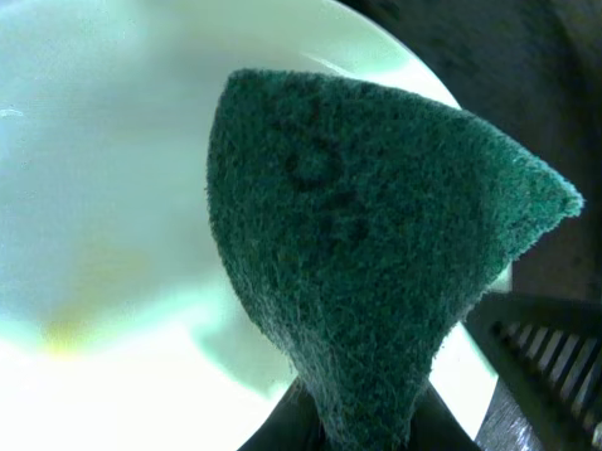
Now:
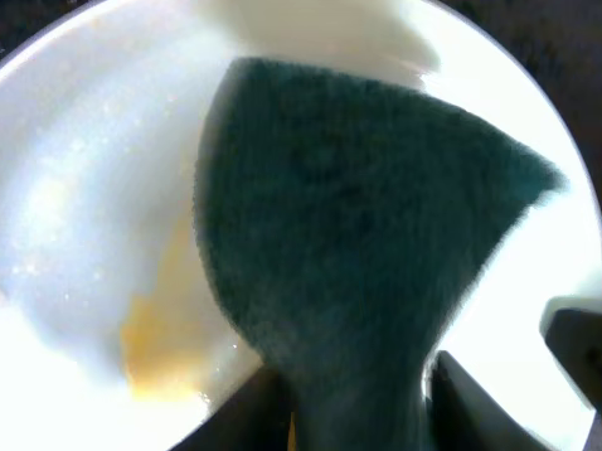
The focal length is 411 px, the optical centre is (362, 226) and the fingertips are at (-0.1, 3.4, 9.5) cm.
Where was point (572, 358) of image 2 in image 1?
[480, 330]
